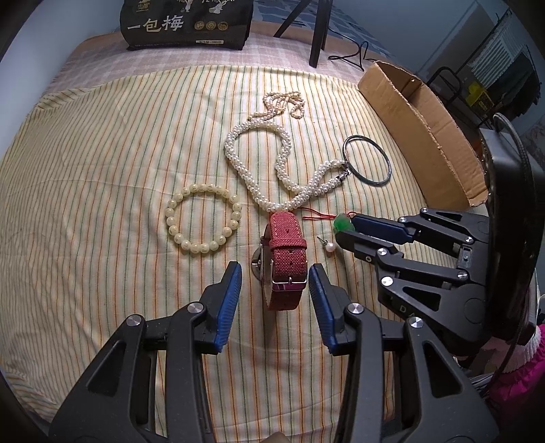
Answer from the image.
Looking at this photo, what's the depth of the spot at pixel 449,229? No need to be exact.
0.12 m
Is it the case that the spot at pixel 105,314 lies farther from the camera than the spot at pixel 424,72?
no
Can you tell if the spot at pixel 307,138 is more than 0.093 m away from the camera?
yes
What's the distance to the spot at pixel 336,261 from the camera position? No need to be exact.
0.17 m
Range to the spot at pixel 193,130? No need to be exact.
0.19 m
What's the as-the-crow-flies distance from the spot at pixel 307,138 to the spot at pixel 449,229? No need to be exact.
0.17 m
